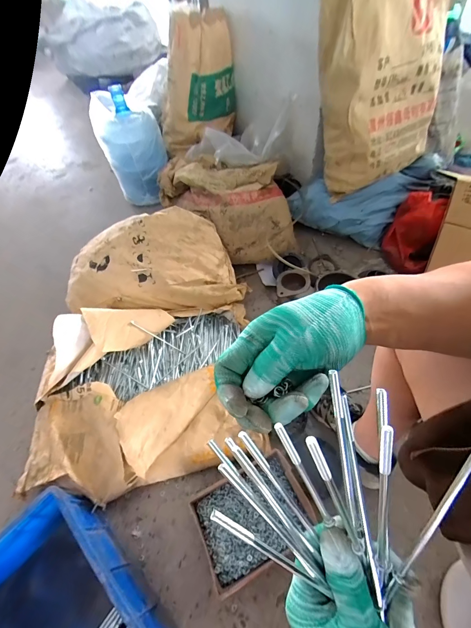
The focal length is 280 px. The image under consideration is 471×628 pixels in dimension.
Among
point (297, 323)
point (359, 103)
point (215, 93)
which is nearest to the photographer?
point (297, 323)

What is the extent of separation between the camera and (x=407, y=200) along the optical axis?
1.05 meters

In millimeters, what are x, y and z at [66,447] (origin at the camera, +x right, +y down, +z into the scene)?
(-424, 333, 705)

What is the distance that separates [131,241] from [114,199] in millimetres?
1105

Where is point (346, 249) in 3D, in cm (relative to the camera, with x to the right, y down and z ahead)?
(44.2, -25.9, 112.4)

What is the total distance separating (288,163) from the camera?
1202 millimetres

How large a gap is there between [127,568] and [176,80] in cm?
160.7

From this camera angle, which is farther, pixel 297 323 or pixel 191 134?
pixel 191 134

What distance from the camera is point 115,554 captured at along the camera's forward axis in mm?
612

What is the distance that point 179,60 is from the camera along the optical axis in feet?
3.63

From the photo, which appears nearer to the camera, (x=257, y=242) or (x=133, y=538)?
(x=133, y=538)

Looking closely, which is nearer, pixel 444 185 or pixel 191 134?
pixel 444 185

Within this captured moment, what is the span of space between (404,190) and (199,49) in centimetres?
95.1

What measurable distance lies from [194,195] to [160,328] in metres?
0.49

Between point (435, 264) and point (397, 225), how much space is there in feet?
0.83

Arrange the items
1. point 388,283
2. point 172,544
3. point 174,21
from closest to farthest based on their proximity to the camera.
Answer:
1. point 388,283
2. point 172,544
3. point 174,21

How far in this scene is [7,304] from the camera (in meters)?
1.18

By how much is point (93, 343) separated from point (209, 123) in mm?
1158

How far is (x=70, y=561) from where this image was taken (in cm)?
62.9

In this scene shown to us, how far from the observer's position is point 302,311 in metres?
0.23

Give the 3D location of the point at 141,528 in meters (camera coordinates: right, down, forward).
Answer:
(-0.218, 0.496, 0.653)

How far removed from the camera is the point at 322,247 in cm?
114.8

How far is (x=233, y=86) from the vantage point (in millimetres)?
1248
